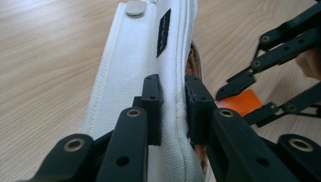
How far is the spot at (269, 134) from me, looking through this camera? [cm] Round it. It's 19 centimeters away.
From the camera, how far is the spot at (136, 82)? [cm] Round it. Looks like 17 centimeters.
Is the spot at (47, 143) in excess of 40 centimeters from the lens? no
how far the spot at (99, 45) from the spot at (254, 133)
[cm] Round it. Estimated: 20 centimeters.
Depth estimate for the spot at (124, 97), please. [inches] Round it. I'd say 7 inches.
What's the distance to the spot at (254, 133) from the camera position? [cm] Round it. The depth is 6 centimeters.
